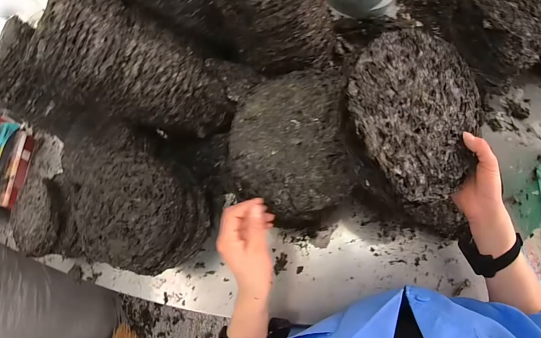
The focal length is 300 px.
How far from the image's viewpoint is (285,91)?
419 mm

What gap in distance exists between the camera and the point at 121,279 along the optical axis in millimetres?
562

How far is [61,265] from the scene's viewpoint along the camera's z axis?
2.035 ft

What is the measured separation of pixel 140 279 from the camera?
55.3 cm

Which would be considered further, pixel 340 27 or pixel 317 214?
pixel 340 27

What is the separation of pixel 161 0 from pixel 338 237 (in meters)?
0.558

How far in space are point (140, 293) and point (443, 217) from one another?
0.597 meters

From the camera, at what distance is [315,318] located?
46.7 centimetres

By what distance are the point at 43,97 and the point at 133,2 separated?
30.2 cm

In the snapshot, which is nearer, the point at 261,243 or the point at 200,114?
the point at 261,243

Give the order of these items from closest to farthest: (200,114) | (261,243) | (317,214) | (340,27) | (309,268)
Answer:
(261,243) < (317,214) < (309,268) < (200,114) < (340,27)

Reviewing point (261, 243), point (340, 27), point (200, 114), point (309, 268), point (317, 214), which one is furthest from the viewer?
point (340, 27)

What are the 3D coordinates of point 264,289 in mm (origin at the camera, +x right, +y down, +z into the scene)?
(-3, 157, 367)

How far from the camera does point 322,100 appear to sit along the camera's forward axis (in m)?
0.413

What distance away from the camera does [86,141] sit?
1.835ft

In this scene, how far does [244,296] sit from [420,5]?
751 mm

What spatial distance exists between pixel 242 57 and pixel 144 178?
0.299 meters

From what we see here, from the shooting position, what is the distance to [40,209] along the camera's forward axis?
519 millimetres

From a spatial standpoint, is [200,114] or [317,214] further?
[200,114]

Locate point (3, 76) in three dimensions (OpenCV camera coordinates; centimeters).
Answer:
(-54.9, -18.0, 41.0)

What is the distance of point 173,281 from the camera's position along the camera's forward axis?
0.542 metres

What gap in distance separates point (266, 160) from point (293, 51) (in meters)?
0.225

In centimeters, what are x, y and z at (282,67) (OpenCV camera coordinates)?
(2.6, -19.2, 54.4)
